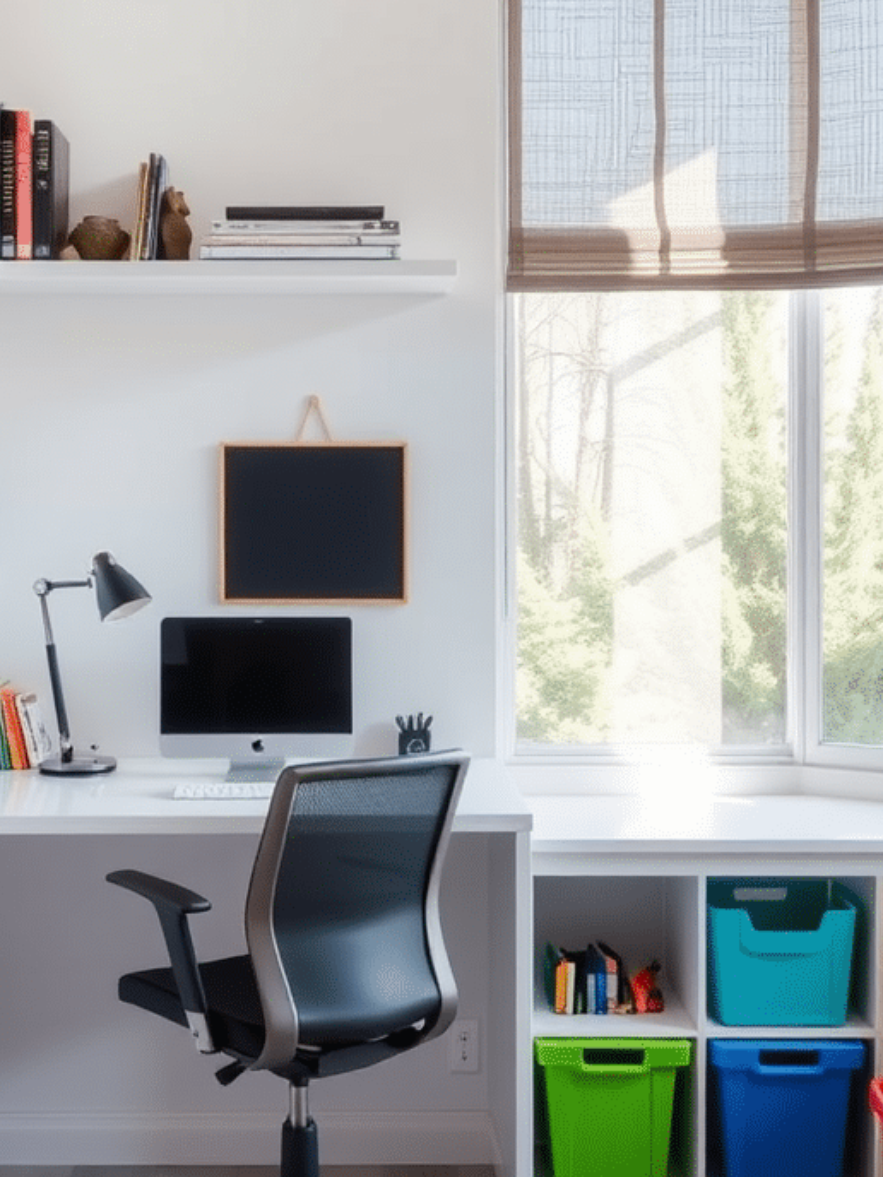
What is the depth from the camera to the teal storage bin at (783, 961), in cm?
321.3
